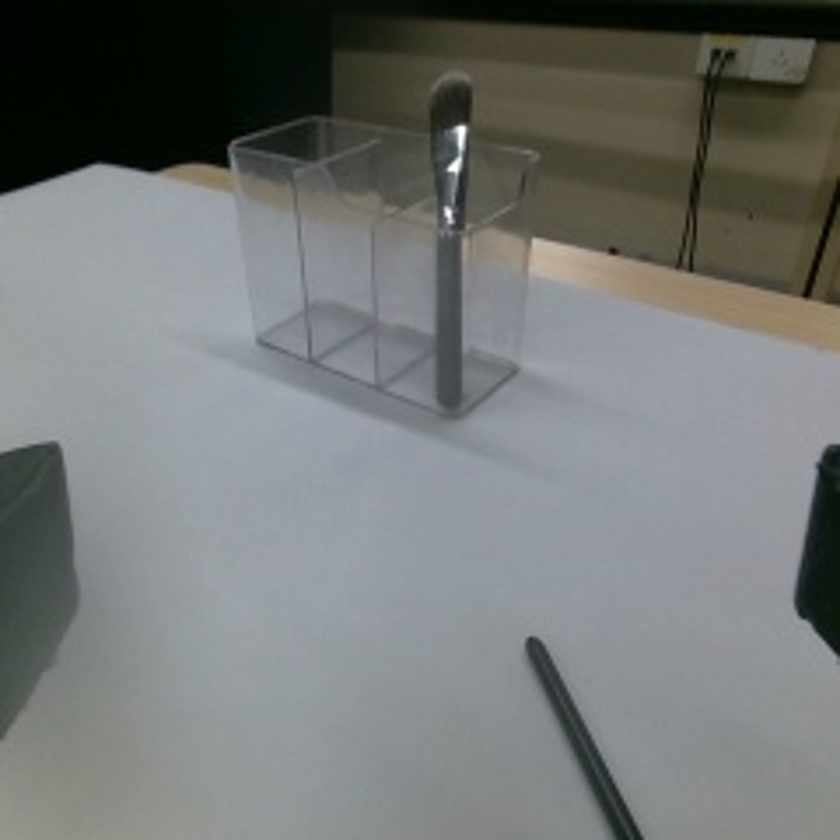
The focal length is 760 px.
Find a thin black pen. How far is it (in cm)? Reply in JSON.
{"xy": [610, 803], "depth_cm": 18.4}
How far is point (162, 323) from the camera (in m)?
0.414
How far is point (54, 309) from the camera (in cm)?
43.3
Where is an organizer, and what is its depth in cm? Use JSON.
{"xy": [334, 176], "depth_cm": 33.6}
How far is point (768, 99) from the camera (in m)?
1.251
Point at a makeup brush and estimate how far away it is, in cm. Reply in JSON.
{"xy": [453, 85], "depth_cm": 31.9}
